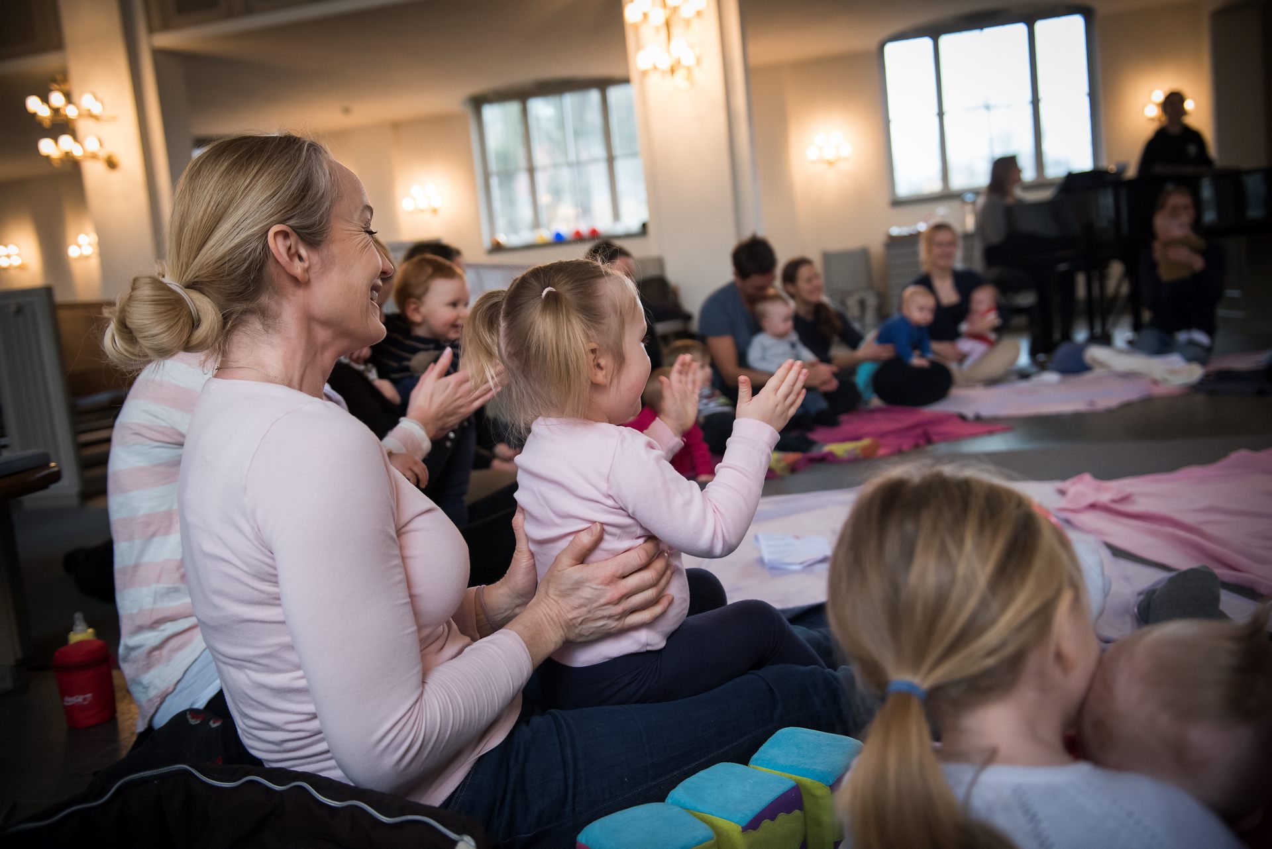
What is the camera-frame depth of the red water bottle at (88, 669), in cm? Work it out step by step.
Edge pixels: (74, 613), (93, 726)
True span across the line of sight ≈ 26.7 cm
Span in pixels = √((93 - 74)² + (726 - 613)²) = 115 px
Focal length ≈ 950 px
Distance from the camera = focal length × true span / span in pixels = 950 × 26.7 / 115 = 220.6 cm
